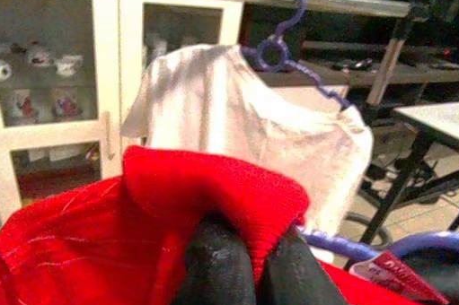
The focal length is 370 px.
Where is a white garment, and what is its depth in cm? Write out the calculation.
Position in the image: (202, 101)
Opposite edges: (144, 73), (360, 178)
Size in pixels = sqrt((360 - 144)^2 + (178 - 73)^2) = 240 px
Actual size ≈ 38.8 cm
Depth = focal length * actual size / size in pixels = 370 * 38.8 / 240 = 59.8 cm
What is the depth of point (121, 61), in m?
0.945
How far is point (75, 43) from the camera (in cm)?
93.7
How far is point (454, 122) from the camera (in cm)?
99.6
